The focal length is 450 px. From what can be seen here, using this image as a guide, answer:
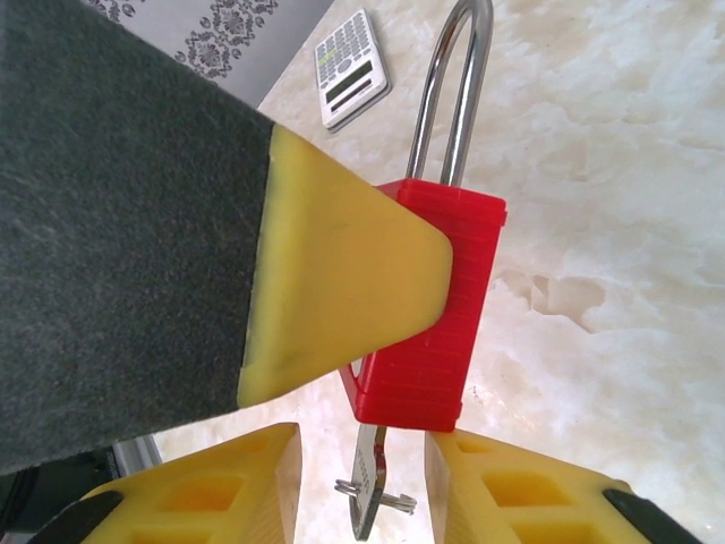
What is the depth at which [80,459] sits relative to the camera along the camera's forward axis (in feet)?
1.36

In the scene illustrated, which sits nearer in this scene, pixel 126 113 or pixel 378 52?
pixel 126 113

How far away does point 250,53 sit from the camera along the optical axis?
669mm

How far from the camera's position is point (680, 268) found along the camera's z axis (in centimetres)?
21.0

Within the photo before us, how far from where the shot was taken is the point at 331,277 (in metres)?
0.06

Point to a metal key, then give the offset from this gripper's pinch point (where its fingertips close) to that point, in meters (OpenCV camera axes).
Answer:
[372,489], offset (0.001, 0.010, 0.002)

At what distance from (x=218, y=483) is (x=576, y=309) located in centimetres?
21.0

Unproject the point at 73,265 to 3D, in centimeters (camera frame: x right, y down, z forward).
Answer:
(-3.3, -0.1, 5.0)

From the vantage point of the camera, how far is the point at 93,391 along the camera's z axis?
0.05 meters

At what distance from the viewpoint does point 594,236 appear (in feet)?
0.80

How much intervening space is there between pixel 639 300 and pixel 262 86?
2.108ft

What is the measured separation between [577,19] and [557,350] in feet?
0.83

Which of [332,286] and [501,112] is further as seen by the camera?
[501,112]

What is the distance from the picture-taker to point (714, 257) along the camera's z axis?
204mm

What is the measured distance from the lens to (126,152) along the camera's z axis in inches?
1.93

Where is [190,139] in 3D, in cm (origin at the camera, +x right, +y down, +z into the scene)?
(-1.9, -1.5, 5.0)

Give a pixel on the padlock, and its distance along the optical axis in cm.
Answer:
(453, 329), 8.3 cm

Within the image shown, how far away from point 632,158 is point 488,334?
129mm

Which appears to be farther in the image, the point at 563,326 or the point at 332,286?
the point at 563,326
